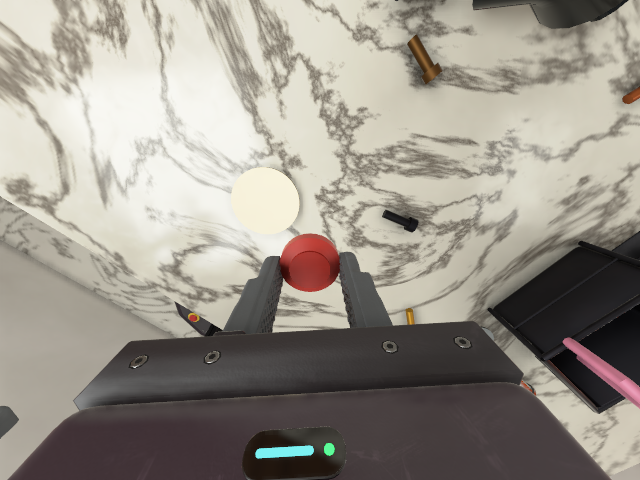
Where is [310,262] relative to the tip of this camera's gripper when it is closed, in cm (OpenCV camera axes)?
(0.1, -0.4, -1.7)

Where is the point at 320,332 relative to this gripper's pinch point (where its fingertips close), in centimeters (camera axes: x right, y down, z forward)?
(0.7, 1.0, -9.0)

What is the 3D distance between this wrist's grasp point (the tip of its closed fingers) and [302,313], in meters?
0.247

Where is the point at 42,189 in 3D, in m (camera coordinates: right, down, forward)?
(-0.359, -0.065, 0.302)

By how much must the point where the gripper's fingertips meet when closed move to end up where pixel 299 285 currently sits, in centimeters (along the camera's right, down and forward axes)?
(-0.7, 1.1, -1.1)

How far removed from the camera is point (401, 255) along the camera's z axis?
35.2 cm

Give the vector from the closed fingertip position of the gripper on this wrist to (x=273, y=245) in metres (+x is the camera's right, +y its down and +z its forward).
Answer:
(-0.061, -0.010, 0.177)

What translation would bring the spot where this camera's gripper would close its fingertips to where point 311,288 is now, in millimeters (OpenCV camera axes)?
(1, 14, -6)

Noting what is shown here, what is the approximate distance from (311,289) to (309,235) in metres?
0.037

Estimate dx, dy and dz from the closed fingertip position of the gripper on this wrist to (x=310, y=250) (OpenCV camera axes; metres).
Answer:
(0.001, -0.012, -0.018)

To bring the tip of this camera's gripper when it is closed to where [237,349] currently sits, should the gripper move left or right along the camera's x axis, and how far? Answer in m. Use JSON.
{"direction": "left", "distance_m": 0.018}

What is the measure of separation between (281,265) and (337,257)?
0.037 meters

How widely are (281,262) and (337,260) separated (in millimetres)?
36

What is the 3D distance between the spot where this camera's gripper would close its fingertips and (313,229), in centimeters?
17.3

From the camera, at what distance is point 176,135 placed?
0.930 ft

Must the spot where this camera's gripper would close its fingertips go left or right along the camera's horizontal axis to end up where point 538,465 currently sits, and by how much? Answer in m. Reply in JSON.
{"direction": "right", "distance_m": 0.044}

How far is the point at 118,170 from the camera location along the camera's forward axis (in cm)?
29.6

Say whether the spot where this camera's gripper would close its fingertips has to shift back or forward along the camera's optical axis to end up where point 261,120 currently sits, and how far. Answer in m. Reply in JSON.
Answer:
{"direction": "forward", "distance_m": 0.118}

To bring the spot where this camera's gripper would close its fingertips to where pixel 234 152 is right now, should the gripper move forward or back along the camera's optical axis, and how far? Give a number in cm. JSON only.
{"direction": "forward", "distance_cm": 13.0}

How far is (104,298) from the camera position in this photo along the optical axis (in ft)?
4.140
